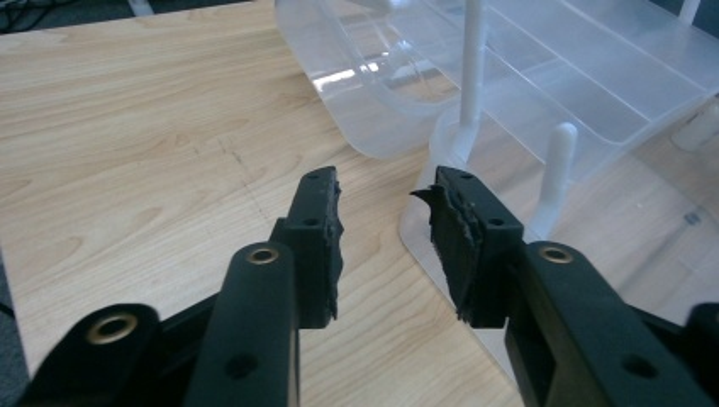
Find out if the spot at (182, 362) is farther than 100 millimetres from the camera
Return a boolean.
false
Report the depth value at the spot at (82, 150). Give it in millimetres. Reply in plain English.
About 281 millimetres.
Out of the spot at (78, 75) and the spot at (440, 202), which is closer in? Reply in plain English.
The spot at (440, 202) is the nearer one.
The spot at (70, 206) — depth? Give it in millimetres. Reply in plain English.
Depth: 254 millimetres.
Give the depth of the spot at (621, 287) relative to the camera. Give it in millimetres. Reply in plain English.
298 millimetres.
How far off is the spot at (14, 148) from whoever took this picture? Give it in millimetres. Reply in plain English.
Approximately 272 millimetres.
